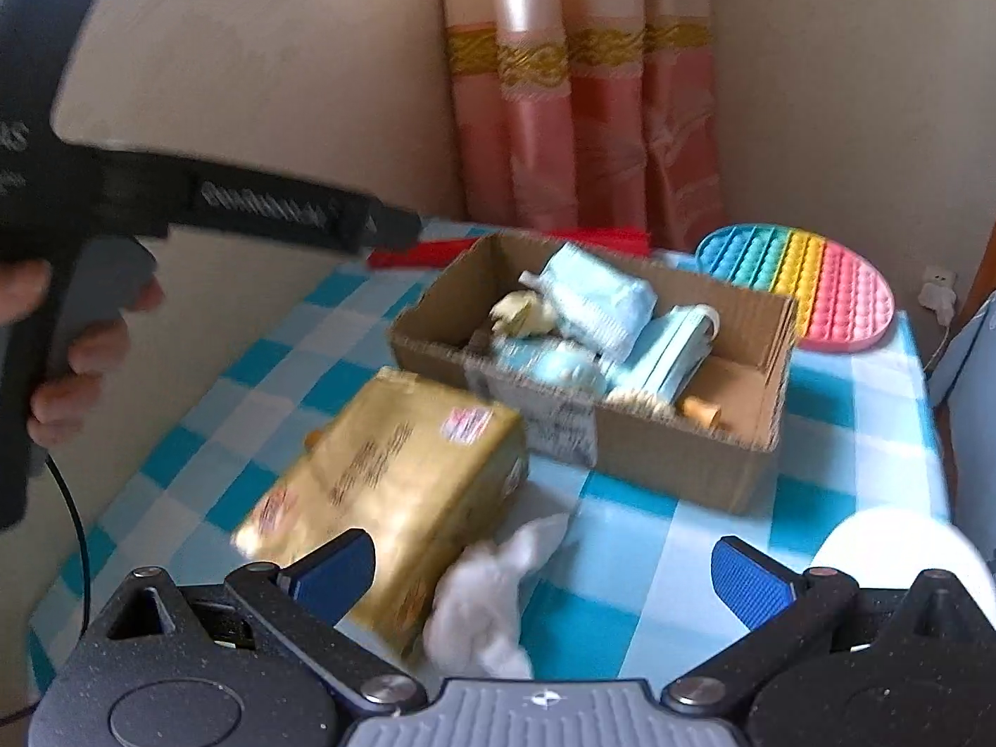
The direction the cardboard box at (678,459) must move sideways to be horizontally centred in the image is left.
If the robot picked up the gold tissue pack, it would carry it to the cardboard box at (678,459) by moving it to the right in the frame.
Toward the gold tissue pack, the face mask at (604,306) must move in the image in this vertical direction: down.
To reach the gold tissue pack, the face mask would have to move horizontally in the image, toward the left.
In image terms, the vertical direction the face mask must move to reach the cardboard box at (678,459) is down.
